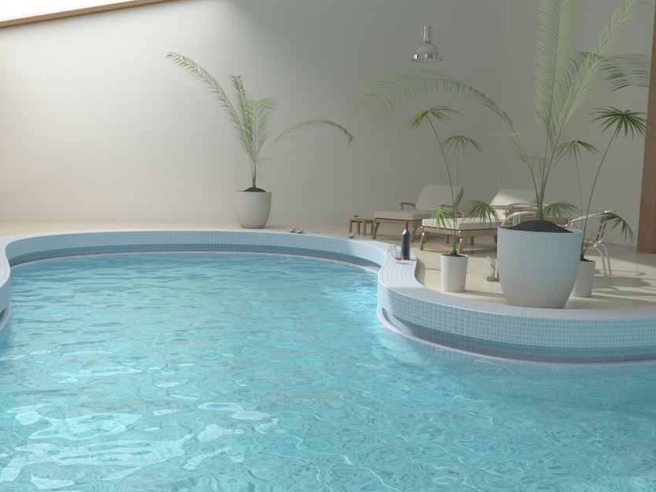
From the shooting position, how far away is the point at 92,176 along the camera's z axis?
40.7 feet

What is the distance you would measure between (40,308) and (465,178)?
10005mm

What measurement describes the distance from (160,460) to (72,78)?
1048cm

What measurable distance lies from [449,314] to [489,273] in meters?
2.44

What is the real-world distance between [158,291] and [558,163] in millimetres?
8200

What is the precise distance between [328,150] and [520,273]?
8.57 meters

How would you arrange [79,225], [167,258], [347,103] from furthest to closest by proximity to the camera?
1. [347,103]
2. [79,225]
3. [167,258]

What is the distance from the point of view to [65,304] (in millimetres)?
6485

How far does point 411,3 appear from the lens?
44.8 feet

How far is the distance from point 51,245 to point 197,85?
4.63 meters

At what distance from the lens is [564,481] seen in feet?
9.93

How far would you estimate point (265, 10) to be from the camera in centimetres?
1290

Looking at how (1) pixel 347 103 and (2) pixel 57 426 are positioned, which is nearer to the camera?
(2) pixel 57 426

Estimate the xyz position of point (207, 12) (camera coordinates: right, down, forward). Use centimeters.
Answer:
(-220, -426, 1262)

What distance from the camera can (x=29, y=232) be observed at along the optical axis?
10.4 metres

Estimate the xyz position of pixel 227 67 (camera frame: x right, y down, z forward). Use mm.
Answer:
(-1873, -3321, 12828)

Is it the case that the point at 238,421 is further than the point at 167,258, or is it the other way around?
the point at 167,258

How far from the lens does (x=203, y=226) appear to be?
40.1 feet

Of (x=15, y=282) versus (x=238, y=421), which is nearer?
(x=238, y=421)

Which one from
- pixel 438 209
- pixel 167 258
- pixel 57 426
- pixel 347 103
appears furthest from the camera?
pixel 347 103

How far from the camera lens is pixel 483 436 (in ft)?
11.6

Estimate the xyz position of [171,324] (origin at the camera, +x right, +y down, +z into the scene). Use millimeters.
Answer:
(-1311, 657, 5814)

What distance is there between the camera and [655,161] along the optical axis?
9808 mm
